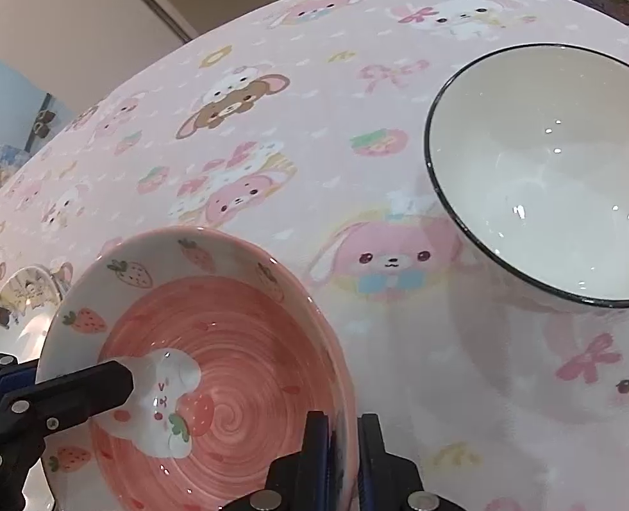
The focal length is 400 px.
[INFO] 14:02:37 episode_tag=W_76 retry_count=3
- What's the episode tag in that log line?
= The episode tag is W_76.
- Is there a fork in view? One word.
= No
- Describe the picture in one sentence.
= Black gripper fingers are at the rim of a pink bowl with strawberry designs, next to a white bowl with a dark rim on a pale pink cartoon-print tablecloth.
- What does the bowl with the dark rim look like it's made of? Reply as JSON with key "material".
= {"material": "glazed ceramic or enamel"}
- The pink cartoon tablecloth near (594, 408) is it farther from camera than pixel (419, 277)?
= nope
